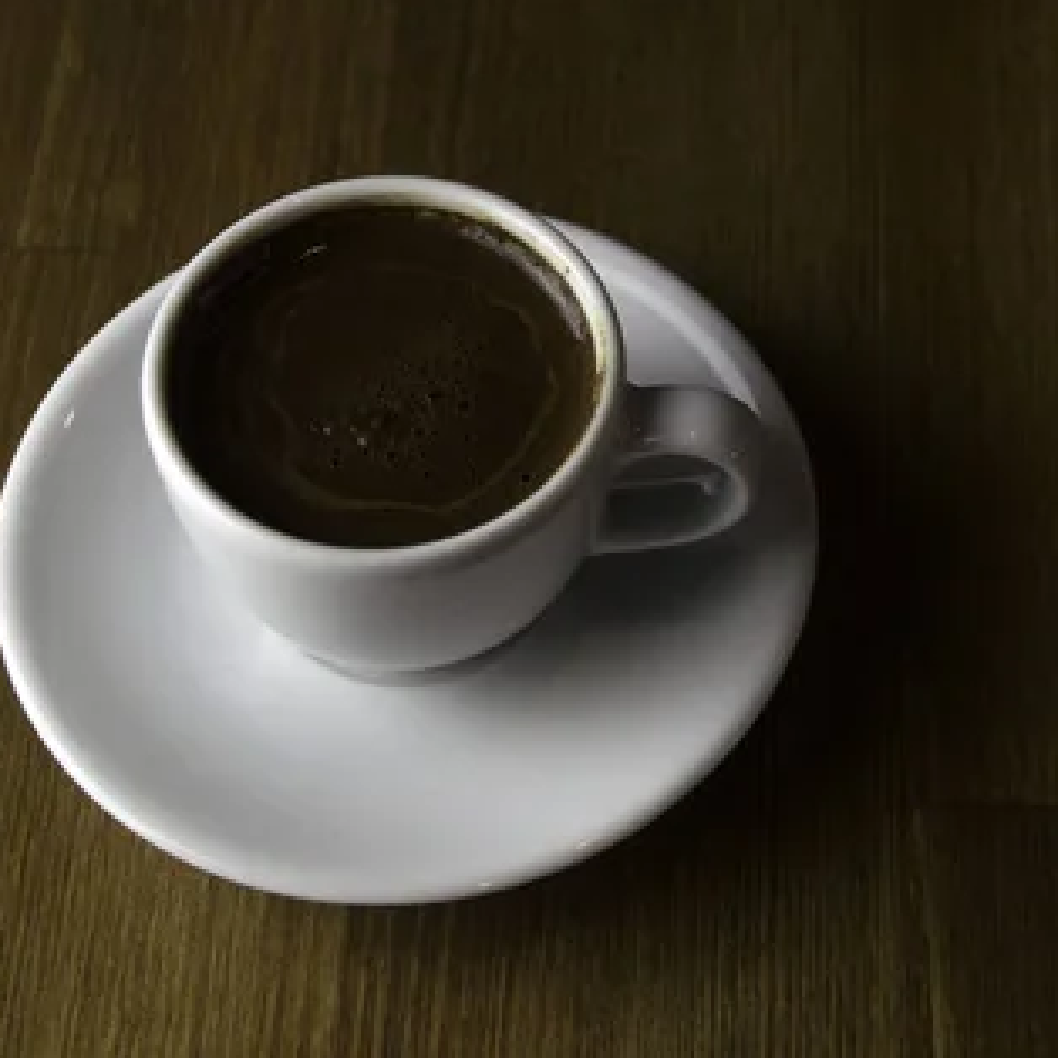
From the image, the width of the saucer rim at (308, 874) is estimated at 11.8 cm.
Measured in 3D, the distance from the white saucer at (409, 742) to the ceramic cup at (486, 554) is 4.1 cm.
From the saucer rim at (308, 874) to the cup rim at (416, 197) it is 10.2 cm.
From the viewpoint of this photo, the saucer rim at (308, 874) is 46.4 cm away.
